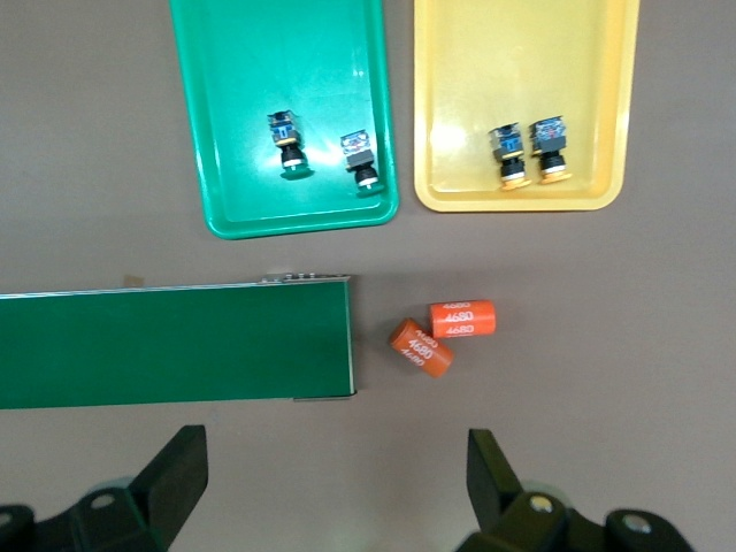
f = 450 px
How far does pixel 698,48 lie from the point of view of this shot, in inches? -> approximately 21.9 in
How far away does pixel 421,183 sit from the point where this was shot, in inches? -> approximately 22.3 in
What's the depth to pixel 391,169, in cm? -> approximately 56.7 cm
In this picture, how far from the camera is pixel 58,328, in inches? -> approximately 21.9 in
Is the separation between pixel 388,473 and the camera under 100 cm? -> yes
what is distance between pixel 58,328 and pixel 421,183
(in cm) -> approximately 49.5 cm
